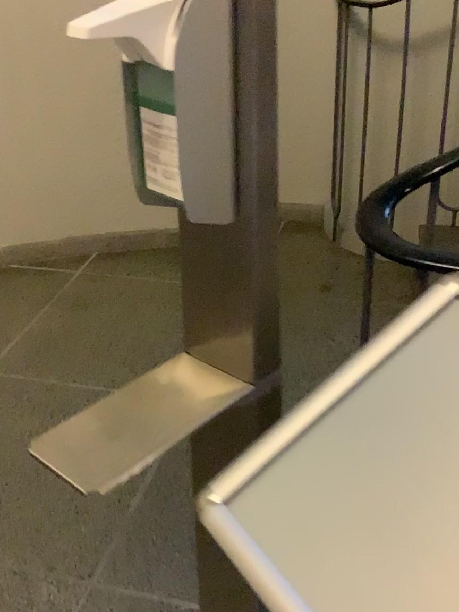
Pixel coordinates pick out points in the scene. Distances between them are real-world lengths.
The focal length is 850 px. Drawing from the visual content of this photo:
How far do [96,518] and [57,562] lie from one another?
159 millimetres

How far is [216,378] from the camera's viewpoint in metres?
1.07

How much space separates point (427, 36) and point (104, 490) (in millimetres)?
2665

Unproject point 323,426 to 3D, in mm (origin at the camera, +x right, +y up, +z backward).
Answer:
(80, -103, -722)

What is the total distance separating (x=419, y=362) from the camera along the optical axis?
0.73 metres

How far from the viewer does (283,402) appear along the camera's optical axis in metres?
1.80

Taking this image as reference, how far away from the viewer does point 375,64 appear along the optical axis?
3243 mm

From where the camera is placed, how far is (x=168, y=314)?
116 inches

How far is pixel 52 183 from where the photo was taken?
3.25 metres

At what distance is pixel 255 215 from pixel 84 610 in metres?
1.19

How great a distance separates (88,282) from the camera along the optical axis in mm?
3159

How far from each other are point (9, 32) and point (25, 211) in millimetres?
665

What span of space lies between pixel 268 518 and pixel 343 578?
3.5 inches

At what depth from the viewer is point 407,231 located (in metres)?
3.29

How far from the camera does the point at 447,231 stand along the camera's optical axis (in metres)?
3.22

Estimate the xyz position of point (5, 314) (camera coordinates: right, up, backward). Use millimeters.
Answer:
(-790, -32, -2946)

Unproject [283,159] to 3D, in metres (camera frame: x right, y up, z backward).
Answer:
(0.23, 0.62, -3.60)
